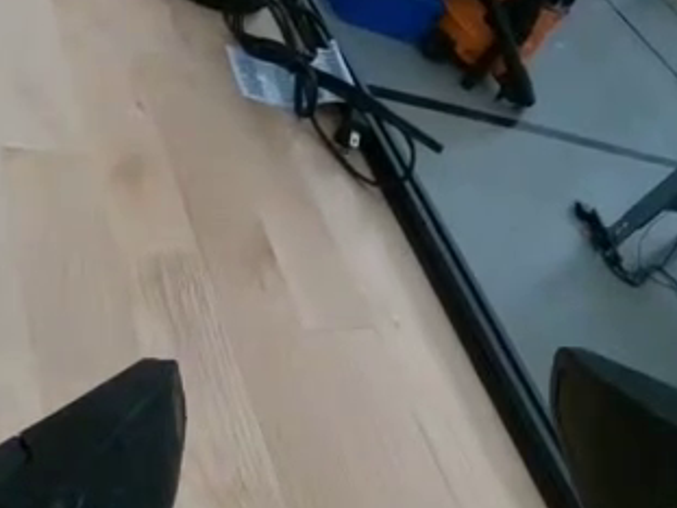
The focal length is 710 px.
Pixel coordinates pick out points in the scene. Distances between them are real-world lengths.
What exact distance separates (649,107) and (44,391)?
14.523ft

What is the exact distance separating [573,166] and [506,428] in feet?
9.37

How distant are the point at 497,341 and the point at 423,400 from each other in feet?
0.23

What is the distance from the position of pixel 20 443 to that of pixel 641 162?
3826 millimetres

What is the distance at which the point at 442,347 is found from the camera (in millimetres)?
441

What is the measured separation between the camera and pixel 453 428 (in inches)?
15.99

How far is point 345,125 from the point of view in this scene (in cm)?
50.2

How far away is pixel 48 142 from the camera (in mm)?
366

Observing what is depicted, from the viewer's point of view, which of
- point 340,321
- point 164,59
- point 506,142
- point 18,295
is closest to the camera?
point 18,295

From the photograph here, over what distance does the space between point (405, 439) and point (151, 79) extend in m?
0.27

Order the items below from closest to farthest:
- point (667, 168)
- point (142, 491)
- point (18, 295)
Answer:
1. point (142, 491)
2. point (18, 295)
3. point (667, 168)

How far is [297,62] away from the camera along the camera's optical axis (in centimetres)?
50.3

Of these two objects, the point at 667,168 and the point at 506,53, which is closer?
the point at 506,53

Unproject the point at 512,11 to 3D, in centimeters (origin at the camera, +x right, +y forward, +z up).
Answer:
(69.2, 285.6, 96.6)

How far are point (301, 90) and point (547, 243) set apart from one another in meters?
2.17

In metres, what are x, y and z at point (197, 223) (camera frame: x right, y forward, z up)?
(-0.079, 0.387, 0.017)

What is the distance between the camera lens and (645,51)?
4.91m

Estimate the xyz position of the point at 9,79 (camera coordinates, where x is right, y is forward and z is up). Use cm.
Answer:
(-18.2, 38.1, 9.6)

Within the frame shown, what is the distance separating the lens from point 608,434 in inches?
3.62

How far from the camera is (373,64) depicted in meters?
2.74

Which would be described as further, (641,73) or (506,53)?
(641,73)

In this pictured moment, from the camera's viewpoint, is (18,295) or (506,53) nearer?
(18,295)

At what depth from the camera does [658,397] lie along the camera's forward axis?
87mm
